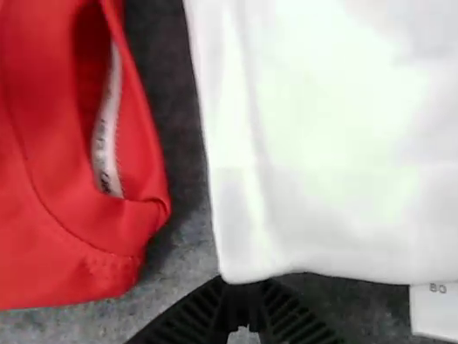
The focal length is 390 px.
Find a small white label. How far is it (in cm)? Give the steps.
Location: (439, 310)
Opposite edges: (437, 282), (441, 339)
Size in pixels = √((441 − 437)² + (339 − 282)²) = 57 px
Physical size ≈ 1.8 cm
Distance from the camera = focal length × physical size / size in pixels = 390 × 1.8 / 57 = 12.3 cm
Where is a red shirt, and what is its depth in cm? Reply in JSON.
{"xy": [58, 175], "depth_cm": 13.4}
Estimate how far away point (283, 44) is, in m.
0.14
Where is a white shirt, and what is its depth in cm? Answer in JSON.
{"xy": [345, 156], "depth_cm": 12.6}
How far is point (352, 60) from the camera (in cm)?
13.0
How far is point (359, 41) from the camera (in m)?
0.13
